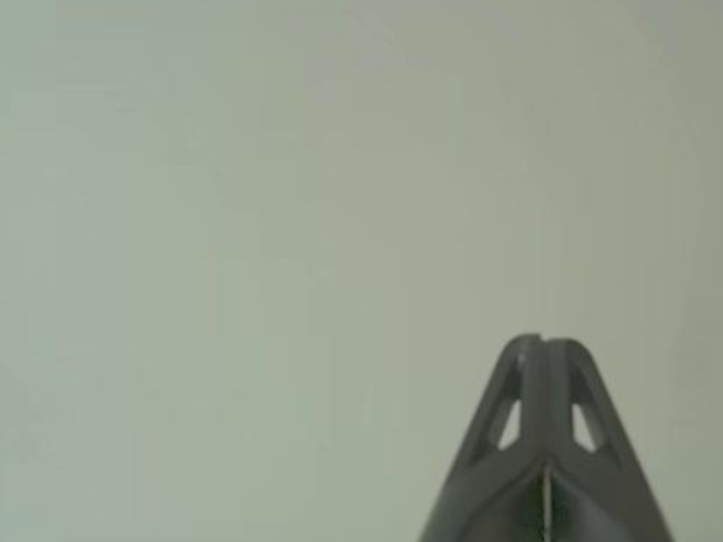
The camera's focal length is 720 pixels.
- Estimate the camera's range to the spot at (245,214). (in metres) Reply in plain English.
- The camera is separated from the spot at (245,214) by 0.680 m.
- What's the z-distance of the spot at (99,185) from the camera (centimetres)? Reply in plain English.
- In camera coordinates, the spot at (99,185) has a depth of 68.2 cm.
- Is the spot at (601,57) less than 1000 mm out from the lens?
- yep
